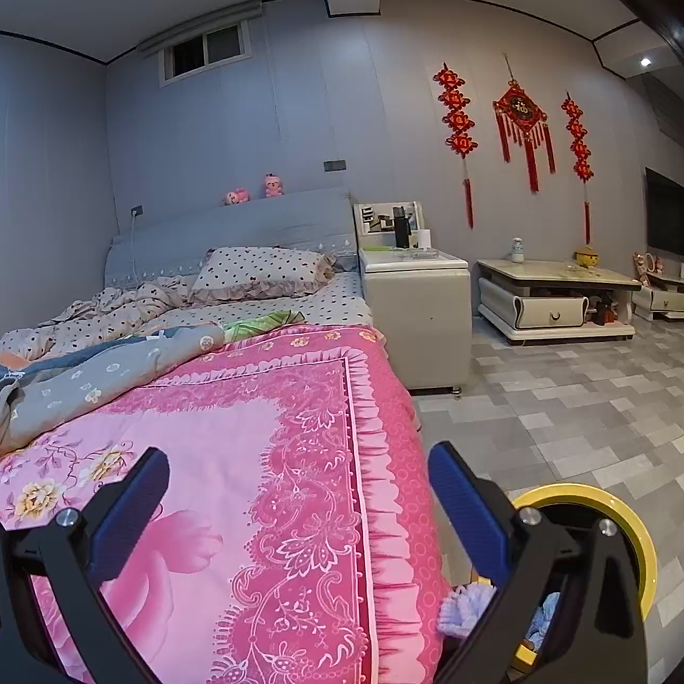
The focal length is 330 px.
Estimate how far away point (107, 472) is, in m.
0.444
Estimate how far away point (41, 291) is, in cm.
169.1
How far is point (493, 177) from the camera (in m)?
1.875
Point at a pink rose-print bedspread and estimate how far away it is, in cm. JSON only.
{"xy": [287, 559], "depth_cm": 27.1}
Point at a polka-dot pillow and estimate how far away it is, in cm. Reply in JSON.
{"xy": [240, 273], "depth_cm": 178.5}
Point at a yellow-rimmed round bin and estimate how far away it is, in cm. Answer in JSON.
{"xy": [556, 499], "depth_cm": 30.4}
